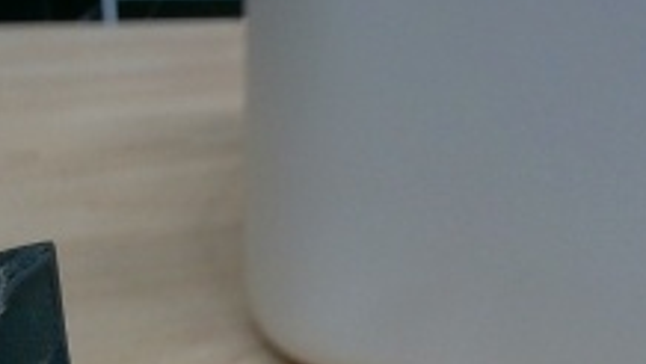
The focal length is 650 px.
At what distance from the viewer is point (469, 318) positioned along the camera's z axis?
0.17 meters

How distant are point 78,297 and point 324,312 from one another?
0.09 metres

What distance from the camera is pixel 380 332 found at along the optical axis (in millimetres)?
182

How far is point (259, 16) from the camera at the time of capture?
6.43 inches

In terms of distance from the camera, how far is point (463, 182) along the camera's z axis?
6.36 inches

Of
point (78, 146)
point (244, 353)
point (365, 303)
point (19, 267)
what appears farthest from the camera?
point (78, 146)

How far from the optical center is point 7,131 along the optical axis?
0.32m

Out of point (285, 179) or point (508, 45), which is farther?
point (285, 179)

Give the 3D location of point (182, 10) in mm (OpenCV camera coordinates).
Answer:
(-465, -560, 2186)

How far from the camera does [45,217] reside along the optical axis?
0.860 feet

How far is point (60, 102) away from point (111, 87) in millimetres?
35

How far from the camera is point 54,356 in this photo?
87 millimetres

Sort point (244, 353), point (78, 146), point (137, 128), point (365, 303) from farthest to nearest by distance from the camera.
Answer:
point (137, 128) → point (78, 146) → point (244, 353) → point (365, 303)

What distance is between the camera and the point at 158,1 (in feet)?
6.96

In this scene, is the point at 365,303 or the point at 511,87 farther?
the point at 365,303

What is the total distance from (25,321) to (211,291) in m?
0.15

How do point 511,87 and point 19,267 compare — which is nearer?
point 19,267

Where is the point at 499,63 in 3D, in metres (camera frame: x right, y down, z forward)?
(0.038, -0.025, 0.143)

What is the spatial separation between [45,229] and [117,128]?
0.310 ft

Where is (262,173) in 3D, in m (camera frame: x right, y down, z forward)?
(-0.017, -0.002, 0.177)

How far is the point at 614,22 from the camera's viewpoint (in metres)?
0.13

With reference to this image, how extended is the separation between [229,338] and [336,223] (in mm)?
67

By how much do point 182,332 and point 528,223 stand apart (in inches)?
4.66
